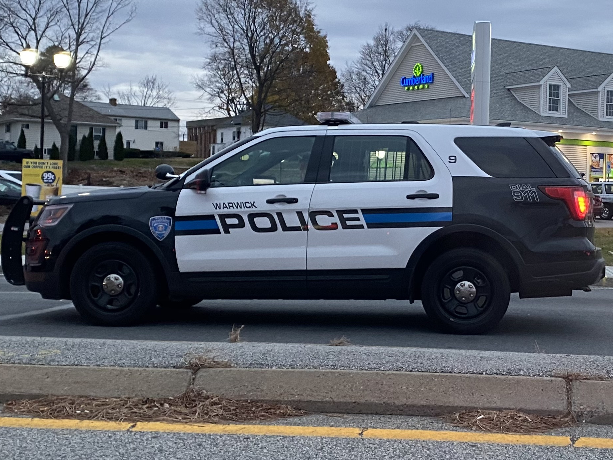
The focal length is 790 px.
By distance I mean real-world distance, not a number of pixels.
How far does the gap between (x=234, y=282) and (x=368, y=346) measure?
183cm

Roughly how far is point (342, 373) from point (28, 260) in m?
3.98

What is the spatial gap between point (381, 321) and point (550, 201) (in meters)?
2.19

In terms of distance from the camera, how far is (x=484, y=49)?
2117cm

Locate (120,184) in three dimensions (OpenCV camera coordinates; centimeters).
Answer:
(-995, -245, 4228)

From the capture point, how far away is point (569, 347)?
6.88 m

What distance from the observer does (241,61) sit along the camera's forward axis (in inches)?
1773

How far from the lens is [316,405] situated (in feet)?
15.6

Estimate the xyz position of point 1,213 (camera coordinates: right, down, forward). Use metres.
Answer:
(-9.98, -0.54, 25.96)

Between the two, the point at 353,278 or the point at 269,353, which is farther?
the point at 353,278

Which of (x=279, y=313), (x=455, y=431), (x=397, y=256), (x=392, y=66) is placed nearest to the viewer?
(x=455, y=431)

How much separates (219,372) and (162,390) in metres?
0.37

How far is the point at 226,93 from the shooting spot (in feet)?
155

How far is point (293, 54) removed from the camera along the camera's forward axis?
45.0 meters

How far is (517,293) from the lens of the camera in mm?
10913

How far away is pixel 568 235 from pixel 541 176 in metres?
0.59

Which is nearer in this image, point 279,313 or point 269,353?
point 269,353

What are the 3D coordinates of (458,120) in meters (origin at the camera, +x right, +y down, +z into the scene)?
(6.83, -4.91, 35.35)

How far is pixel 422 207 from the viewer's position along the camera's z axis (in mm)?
7059

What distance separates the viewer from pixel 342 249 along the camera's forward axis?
710 centimetres

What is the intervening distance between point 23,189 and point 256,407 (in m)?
17.9

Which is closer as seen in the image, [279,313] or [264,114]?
[279,313]

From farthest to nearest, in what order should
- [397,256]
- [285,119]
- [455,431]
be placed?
[285,119] > [397,256] > [455,431]
